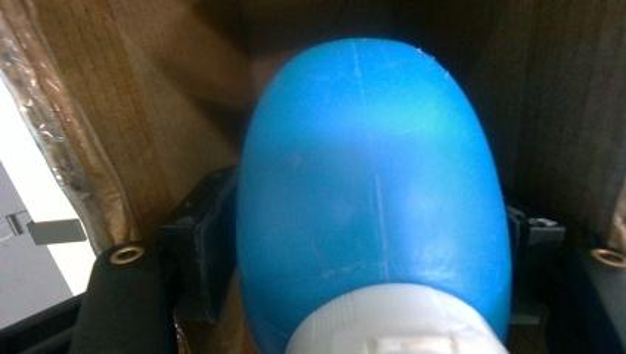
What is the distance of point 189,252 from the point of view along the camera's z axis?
0.064m

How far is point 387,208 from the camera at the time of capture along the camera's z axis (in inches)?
2.08

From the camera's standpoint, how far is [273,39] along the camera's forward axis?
0.630 feet

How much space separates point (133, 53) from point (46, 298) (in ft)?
1.200

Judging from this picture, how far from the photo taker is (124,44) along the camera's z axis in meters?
0.065

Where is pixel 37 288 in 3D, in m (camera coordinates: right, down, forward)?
(-0.271, 0.109, 0.313)

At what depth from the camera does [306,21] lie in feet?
0.621

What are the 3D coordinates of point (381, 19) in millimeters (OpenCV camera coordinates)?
(40, -93, 188)

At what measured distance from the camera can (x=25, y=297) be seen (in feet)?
1.040

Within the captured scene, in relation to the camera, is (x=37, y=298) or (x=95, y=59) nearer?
(x=95, y=59)

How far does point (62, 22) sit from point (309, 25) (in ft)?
0.508

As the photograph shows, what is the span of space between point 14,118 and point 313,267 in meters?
0.293

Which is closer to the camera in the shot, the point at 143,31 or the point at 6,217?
the point at 143,31

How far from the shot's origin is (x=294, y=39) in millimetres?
193

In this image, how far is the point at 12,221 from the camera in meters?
0.291

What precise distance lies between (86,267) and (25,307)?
10.9 centimetres

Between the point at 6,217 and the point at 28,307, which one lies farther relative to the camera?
the point at 28,307
